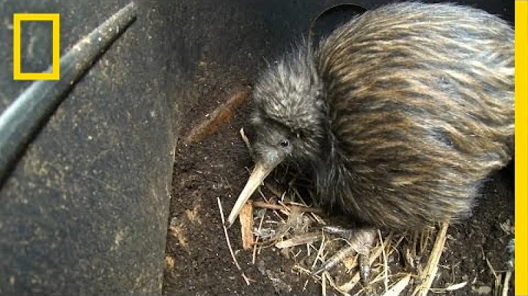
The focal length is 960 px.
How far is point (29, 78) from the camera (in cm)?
51.5
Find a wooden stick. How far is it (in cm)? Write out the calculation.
Position in the image: (229, 243)
Edges: (216, 197), (248, 285)
Size in pixels = sqrt((248 - 216)**2 + (285 - 197)**2) = 94 px
True size ~ 6.3 cm
Depth = focal length * true size / size in pixels = 960 * 6.3 / 94 = 64.3 cm
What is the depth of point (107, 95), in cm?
57.1
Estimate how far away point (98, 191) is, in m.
0.563
